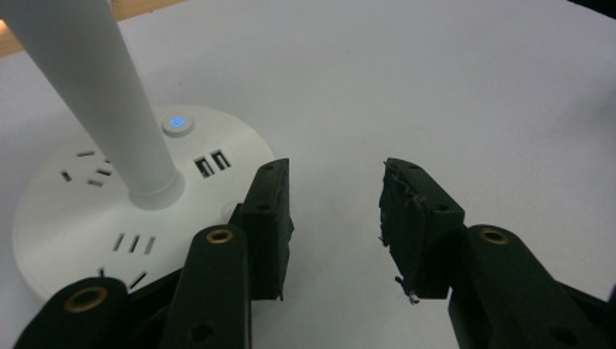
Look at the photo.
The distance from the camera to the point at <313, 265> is 6.2 inches.
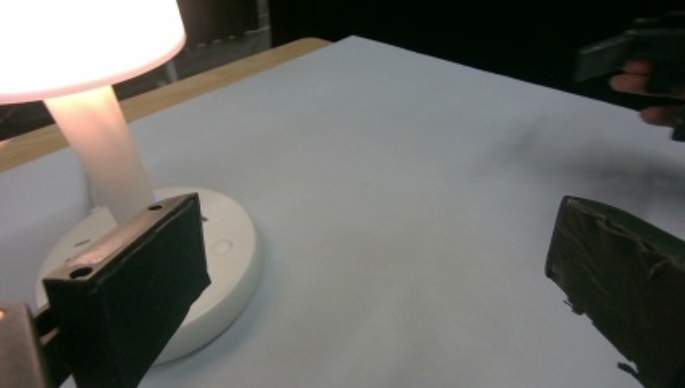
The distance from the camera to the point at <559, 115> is 16.4 inches.
